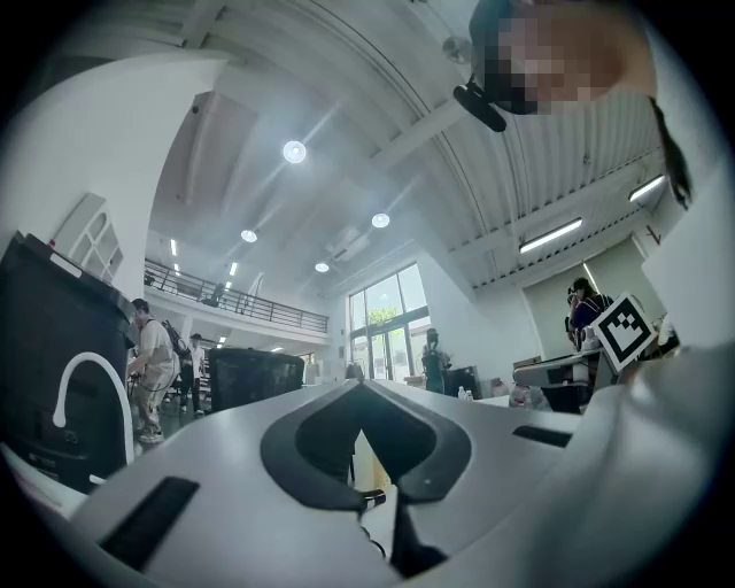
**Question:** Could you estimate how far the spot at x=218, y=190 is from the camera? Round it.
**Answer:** 3.6 metres.

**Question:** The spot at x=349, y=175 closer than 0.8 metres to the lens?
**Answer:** No.

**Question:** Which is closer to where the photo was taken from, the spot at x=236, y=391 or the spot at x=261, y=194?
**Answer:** The spot at x=236, y=391.

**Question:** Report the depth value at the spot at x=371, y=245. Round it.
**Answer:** 5.9 metres.

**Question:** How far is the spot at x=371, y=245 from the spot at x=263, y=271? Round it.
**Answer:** 4.5 metres.

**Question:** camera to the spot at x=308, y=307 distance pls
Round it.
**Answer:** 7.1 metres.

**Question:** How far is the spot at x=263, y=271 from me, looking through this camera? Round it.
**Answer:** 6.4 metres.

